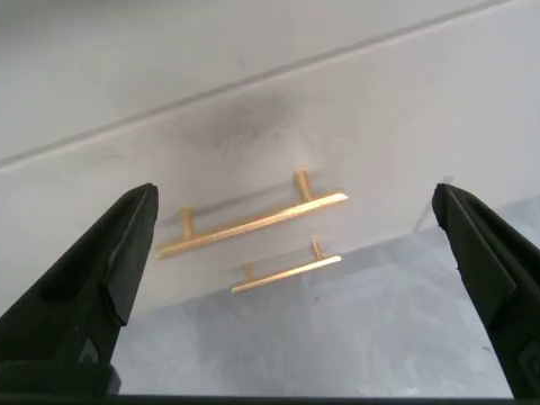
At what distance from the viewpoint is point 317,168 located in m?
0.292

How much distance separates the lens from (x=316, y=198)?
332mm

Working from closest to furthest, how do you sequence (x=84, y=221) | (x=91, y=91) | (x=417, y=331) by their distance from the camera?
(x=91, y=91)
(x=84, y=221)
(x=417, y=331)

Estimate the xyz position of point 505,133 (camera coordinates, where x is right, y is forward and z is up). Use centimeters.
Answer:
(21.7, 33.3, 6.4)

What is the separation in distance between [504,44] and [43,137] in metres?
0.270

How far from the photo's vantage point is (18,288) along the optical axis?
339 millimetres

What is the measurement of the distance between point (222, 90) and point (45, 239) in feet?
0.606

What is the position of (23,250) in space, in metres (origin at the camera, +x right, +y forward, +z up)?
(-0.189, 0.278, -0.037)

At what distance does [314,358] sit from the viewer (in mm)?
674

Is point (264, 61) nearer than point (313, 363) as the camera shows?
Yes

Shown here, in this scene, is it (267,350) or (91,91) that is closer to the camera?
(91,91)

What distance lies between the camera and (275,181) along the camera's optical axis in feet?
0.953

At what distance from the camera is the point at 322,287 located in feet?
2.355

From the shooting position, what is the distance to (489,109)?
0.943 ft

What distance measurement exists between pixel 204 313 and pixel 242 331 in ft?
0.290

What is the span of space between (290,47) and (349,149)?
11.8 centimetres

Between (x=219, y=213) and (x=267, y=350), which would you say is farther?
(x=267, y=350)

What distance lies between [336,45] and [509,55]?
131 millimetres

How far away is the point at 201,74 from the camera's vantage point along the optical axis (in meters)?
0.178

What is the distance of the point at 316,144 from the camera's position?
261mm

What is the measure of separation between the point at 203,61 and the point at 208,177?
0.101 metres

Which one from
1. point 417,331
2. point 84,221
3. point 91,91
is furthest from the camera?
point 417,331

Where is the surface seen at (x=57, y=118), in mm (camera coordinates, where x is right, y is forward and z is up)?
(-103, 176, 41)
